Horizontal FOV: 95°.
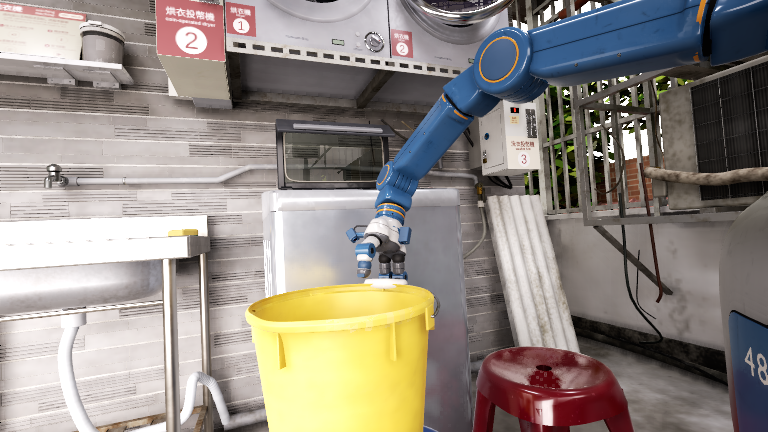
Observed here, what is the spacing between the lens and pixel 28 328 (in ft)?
4.21

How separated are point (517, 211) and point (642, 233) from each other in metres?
0.73

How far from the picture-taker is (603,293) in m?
2.28

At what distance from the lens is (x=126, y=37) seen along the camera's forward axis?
1.45 metres

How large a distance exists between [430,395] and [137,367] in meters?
1.17

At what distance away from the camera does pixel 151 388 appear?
1.40 meters

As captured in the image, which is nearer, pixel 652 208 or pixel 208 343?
pixel 208 343

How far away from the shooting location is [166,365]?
0.96 meters

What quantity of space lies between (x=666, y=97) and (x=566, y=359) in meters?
1.27

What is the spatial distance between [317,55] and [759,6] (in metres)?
1.14

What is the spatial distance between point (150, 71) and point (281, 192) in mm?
1068

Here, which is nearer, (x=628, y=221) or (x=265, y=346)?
(x=265, y=346)

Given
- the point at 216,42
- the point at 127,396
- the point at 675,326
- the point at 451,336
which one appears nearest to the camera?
the point at 451,336

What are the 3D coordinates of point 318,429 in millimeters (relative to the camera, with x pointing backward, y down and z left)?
(-421, 254, 78)

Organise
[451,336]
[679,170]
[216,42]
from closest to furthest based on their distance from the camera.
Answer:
[451,336] → [216,42] → [679,170]

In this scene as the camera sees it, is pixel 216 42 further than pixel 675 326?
No

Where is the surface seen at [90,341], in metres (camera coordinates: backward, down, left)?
(-1.344, 0.477, 1.116)

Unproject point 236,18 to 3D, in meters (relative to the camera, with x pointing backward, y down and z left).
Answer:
(-1.156, -0.646, 0.483)

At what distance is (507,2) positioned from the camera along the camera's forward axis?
128.9 cm

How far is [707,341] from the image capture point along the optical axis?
69.44 inches

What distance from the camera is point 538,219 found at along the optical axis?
2092 millimetres

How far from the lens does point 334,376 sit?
41.4 centimetres

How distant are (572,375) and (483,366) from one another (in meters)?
0.20
